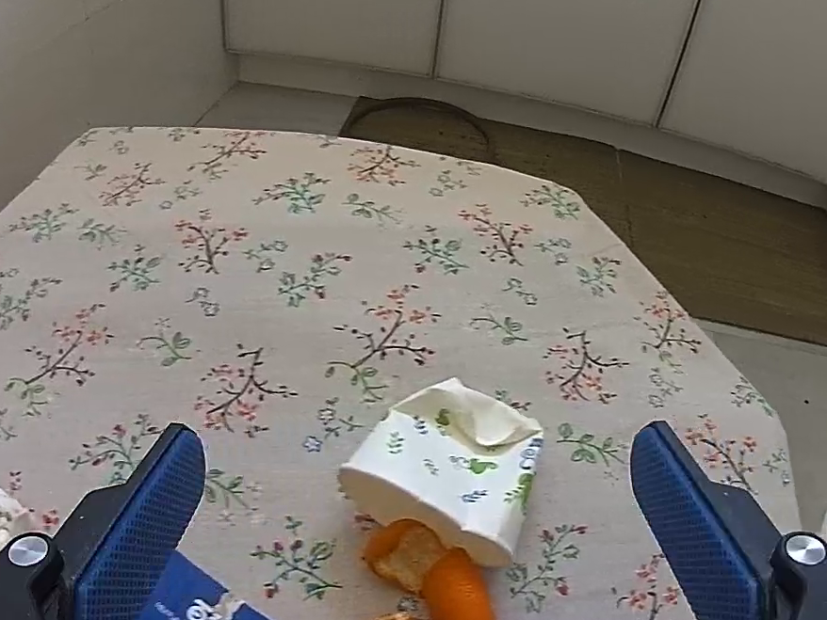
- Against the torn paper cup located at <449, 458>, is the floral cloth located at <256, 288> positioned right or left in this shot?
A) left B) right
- A
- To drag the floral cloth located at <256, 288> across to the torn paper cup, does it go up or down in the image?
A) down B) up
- A
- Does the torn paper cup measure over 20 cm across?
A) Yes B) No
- B
